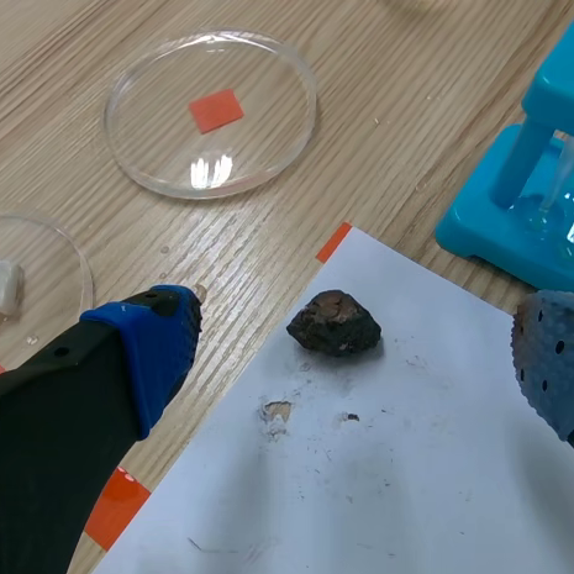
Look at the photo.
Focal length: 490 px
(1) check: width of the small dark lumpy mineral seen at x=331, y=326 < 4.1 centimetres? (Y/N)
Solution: Y.
